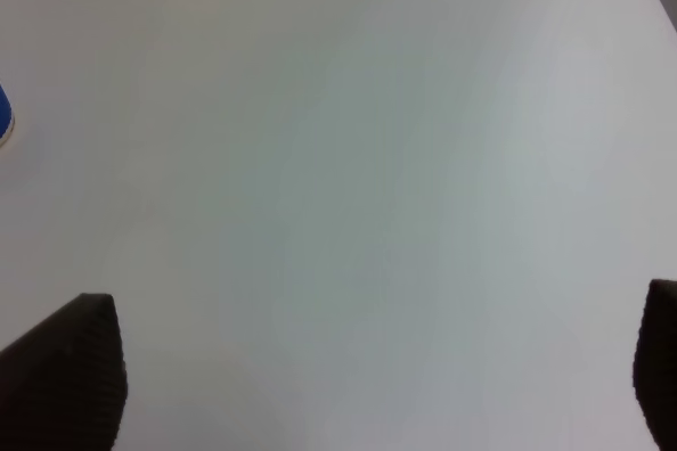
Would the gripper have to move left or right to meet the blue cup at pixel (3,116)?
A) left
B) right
A)
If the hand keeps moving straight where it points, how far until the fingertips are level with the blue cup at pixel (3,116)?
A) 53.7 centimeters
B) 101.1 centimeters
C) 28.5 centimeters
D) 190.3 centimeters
C)
